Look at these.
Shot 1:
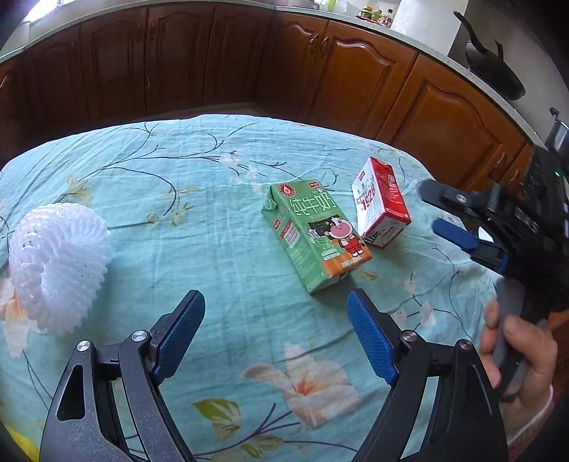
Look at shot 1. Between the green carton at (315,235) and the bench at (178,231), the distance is 10.3 centimeters.
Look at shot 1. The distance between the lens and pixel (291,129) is 29.5 centimeters.
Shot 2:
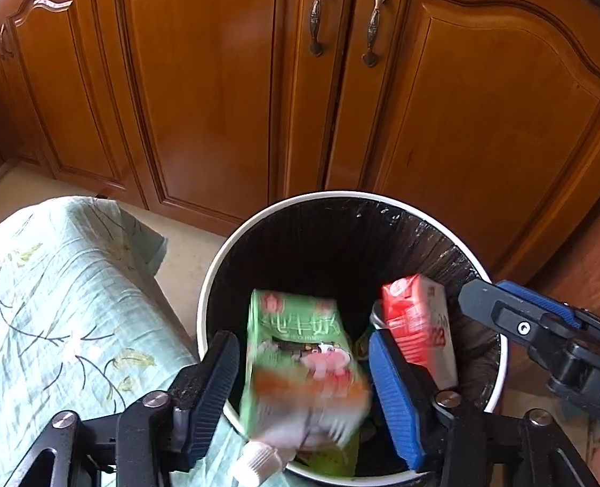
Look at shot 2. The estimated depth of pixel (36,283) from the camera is 20.3 centimeters.
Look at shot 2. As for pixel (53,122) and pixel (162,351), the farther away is pixel (53,122).
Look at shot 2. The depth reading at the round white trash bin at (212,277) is 18.9 centimeters.
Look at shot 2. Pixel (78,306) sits 19.5 centimeters from the camera.
